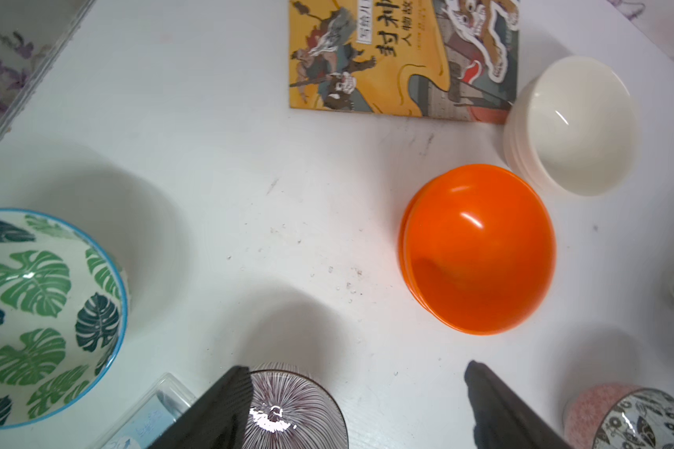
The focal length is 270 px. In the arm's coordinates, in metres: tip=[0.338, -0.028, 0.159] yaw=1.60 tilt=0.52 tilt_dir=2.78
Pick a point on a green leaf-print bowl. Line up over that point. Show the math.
Green leaf-print bowl: pixel (56, 283)
Where the gripper would land: (325, 286)
Error right in the image: about -0.200 m
Error up in the image: about 0.013 m
Image right, in the arm's axes = (cos(yaw), sin(yaw)) = (cos(1.60), sin(1.60)) = (-0.029, 1.000)
Image up, in the arm's axes = (-sin(yaw), cos(yaw)) = (-1.000, -0.029)
Move = error right * image right + error up * image up = -0.200 * (-0.029, 1.000) + 0.013 * (-1.000, -0.029) = (-0.007, -0.200) m
Target = tip + move = (0.338, -0.028) + (-0.007, -0.200) = (0.331, -0.228) m
Length of the move = sqrt((-0.007)^2 + (-0.200)^2) = 0.200 m
Lined up already (within 0.02 m)? 0.200 >= 0.02, so no
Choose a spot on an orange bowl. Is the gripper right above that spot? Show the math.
Orange bowl: pixel (476, 232)
Where the gripper would land: (325, 286)
Error right in the image: about 0.132 m
Error up in the image: about 0.045 m
Image right, in the arm's axes = (cos(yaw), sin(yaw)) = (cos(1.60), sin(1.60)) = (-0.029, 1.000)
Image up, in the arm's axes = (-sin(yaw), cos(yaw)) = (-1.000, -0.029)
Move = error right * image right + error up * image up = 0.132 * (-0.029, 1.000) + 0.045 * (-1.000, -0.029) = (-0.049, 0.131) m
Target = tip + move = (0.338, -0.028) + (-0.049, 0.131) = (0.289, 0.103) m
Length of the move = sqrt((-0.049)^2 + 0.131^2) = 0.140 m
Lined up (within 0.02 m)? 0.140 >= 0.02, so no
